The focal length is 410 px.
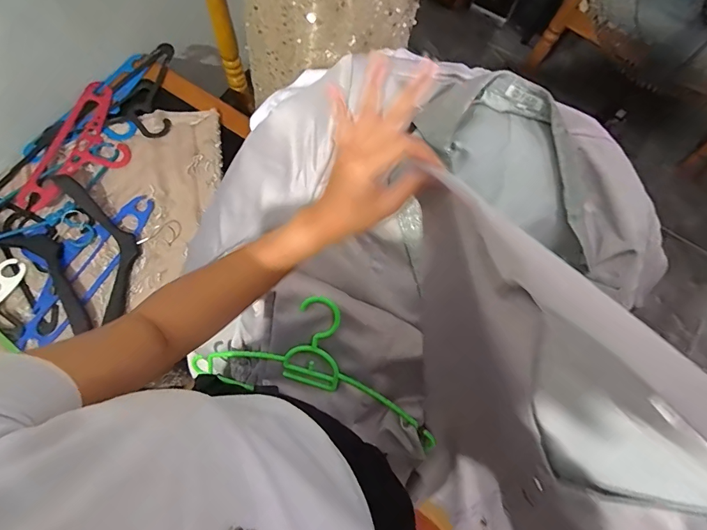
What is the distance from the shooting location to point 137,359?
322 millimetres

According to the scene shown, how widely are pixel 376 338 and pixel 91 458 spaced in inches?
15.59

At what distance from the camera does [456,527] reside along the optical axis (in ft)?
2.091

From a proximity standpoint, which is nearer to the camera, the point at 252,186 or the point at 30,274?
the point at 252,186

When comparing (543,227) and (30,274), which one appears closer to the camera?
(543,227)

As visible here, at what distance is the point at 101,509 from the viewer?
164 mm

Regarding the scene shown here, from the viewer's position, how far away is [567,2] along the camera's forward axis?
141.2 centimetres

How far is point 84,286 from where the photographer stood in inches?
31.90

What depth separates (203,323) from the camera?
0.356m

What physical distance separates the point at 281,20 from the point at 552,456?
2.380 ft

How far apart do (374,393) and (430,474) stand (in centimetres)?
20.1

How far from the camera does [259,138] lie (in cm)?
57.3

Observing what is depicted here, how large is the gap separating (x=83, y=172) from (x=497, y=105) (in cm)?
87.4

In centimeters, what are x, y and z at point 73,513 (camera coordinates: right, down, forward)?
(-11.5, 10.2, 15.7)

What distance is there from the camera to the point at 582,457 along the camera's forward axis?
37.5 cm

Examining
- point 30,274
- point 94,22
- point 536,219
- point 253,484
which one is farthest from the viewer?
point 94,22

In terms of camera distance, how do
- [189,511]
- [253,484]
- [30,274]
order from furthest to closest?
1. [30,274]
2. [253,484]
3. [189,511]

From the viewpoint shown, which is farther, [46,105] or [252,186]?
[46,105]

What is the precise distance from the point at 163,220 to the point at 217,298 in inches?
24.36

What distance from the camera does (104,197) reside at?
876 mm

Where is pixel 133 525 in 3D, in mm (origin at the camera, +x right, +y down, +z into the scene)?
(-95, 112, 167)

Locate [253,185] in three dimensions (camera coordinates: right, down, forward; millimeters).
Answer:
(-149, -117, 589)

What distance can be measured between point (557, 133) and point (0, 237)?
40.82 inches
